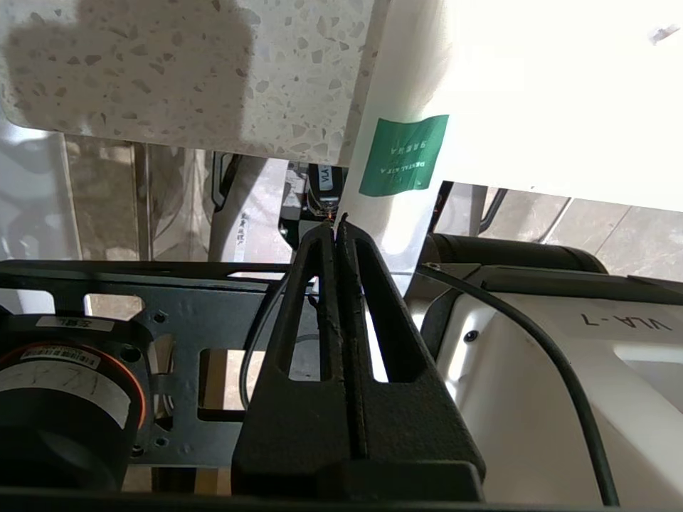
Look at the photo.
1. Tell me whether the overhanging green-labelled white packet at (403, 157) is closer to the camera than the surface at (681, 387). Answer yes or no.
yes
